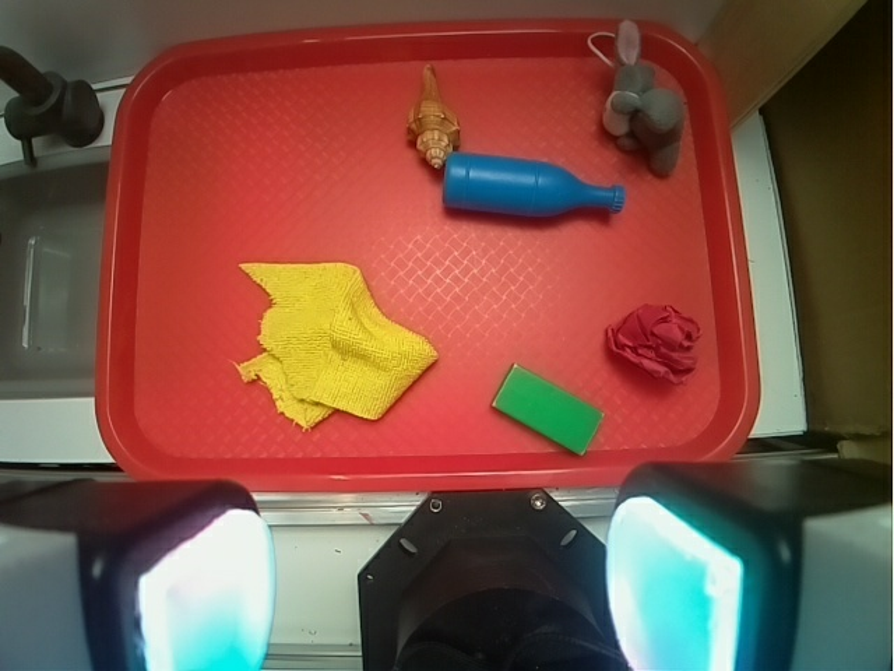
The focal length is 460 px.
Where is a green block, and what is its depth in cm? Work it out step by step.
Position in the image: (548, 407)
Edge pixels: (536, 431), (560, 387)
Size in pixels = √((560 - 536)² + (431 - 387)²) = 50 px
Physical size ≈ 3.0 cm
Distance from the camera = focal length · physical size / size in pixels = 460 · 3.0 / 50 = 27.6 cm
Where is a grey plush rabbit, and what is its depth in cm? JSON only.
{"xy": [639, 101], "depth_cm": 26.8}
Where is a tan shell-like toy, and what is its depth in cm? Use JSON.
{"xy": [433, 125], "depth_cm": 28.4}
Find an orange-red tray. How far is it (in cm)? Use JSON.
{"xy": [180, 169], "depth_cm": 30.6}
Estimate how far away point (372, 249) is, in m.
0.30
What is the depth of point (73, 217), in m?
0.32
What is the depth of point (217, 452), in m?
0.29
